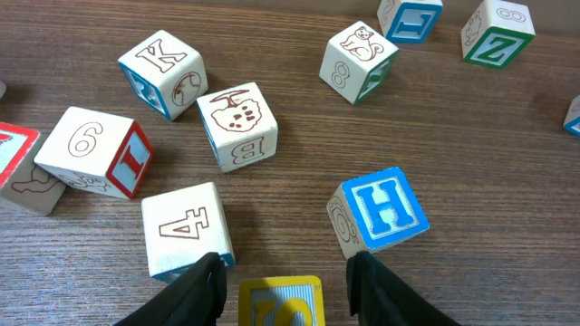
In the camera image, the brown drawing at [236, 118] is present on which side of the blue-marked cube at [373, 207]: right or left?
left

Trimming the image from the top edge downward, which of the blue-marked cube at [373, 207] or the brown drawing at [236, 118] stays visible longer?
the blue-marked cube

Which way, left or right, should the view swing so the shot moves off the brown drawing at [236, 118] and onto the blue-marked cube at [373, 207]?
right

